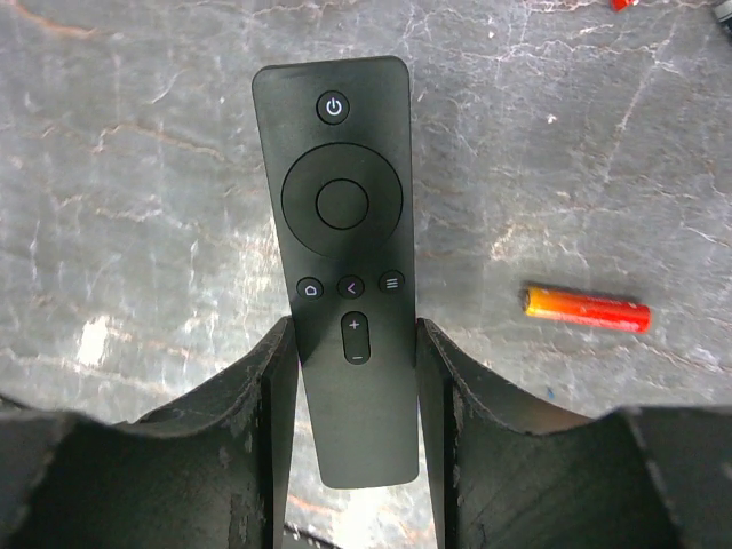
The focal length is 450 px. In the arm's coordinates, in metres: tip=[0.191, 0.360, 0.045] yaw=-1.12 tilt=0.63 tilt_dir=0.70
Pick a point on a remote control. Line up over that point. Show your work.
Remote control: pixel (332, 117)
Where the gripper would land: (357, 329)
Offset right in the picture ≈ -0.002 m
Offset up in the picture ≈ 0.065 m
Picture right, in the arm's axes = (cos(yaw), sin(yaw)) = (cos(-1.12), sin(-1.12)) = (0.436, -0.900)
Picture up, in the arm's axes = (-sin(yaw), cos(yaw)) = (0.900, 0.436)
Move = offset right × picture right + offset up × picture up = -0.002 × (0.436, -0.900) + 0.065 × (0.900, 0.436) = (0.058, 0.030) m
Goal = tip + move = (0.191, 0.360) + (0.058, 0.030) = (0.249, 0.390) m
Distance to move = √(0.058² + 0.030²) = 0.065 m
Already lined up (within 0.02 m)? 0.065 ≥ 0.02, so no
